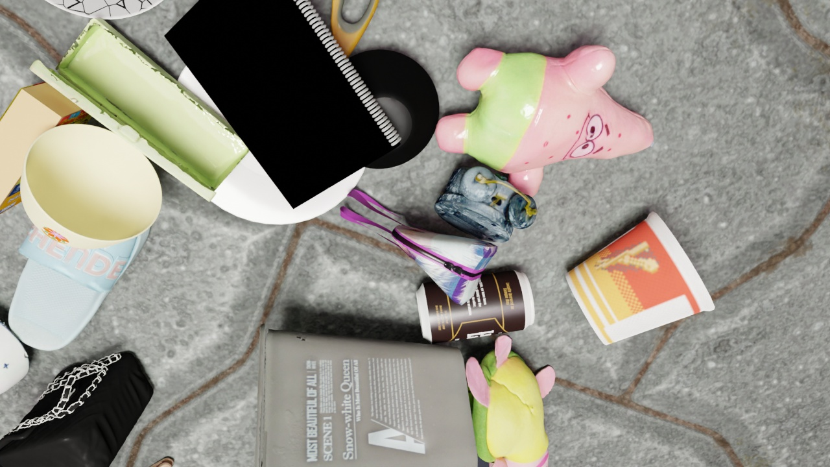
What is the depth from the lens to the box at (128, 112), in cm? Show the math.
Edges: (70, 47), (229, 173)
True size across the view ≈ 19.8 cm
Apparent size = √((229 - 70)² + (173 - 47)²) = 203 px
Focal length ≈ 600 px
Distance from the camera = focal length · true size / apparent size = 600 · 19.8 / 203 = 58.5 cm
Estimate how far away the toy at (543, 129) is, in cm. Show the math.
Edges: (434, 133), (653, 133)
True size across the view ≈ 22.6 cm
Apparent size = 653 - 434 = 219 px
Distance from the camera = focal length · true size / apparent size = 600 · 22.6 / 219 = 61.9 cm
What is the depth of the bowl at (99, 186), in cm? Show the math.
Edges: (20, 186), (161, 186)
True size across the view ≈ 13.2 cm
Apparent size = 161 - 20 = 141 px
Distance from the camera = focal length · true size / apparent size = 600 · 13.2 / 141 = 56.2 cm
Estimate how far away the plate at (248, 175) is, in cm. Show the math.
Edges: (178, 78), (358, 182)
True size across the view ≈ 22.0 cm
Apparent size = √((358 - 178)² + (182 - 78)²) = 208 px
Distance from the camera = focal length · true size / apparent size = 600 · 22.0 / 208 = 63.5 cm
